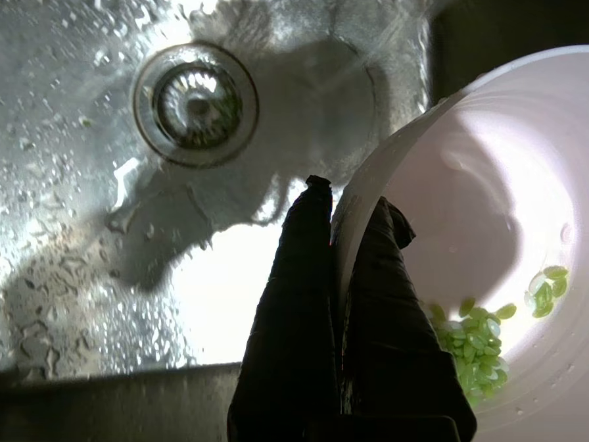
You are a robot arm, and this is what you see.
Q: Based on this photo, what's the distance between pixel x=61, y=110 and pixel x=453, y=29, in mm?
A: 366 mm
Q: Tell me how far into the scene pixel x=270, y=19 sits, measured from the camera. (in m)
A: 0.414 m
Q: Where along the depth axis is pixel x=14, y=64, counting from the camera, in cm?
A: 39.0 cm
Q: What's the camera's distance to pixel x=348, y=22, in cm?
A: 42.4 cm
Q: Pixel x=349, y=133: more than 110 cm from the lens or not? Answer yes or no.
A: No
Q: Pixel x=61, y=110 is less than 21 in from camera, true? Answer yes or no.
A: Yes
